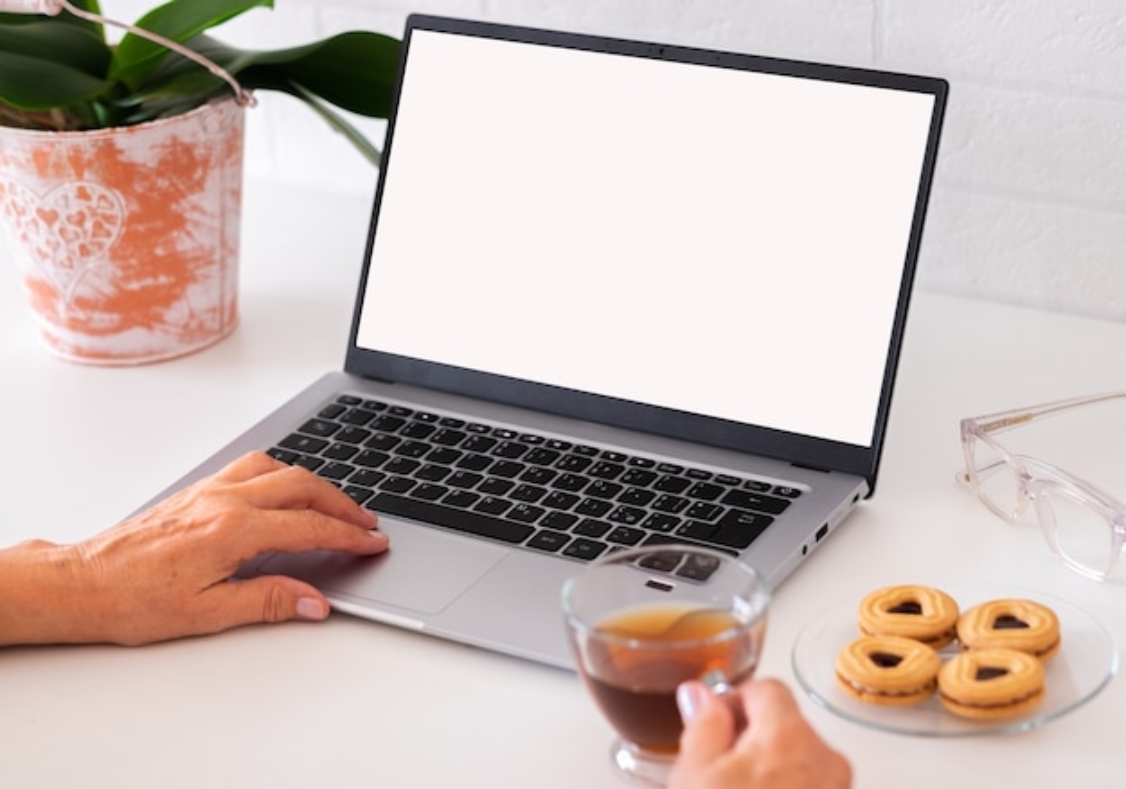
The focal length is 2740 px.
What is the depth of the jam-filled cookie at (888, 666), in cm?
117.1
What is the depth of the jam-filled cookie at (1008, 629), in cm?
118.8
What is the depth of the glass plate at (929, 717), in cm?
118.0
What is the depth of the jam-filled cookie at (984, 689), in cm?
115.5
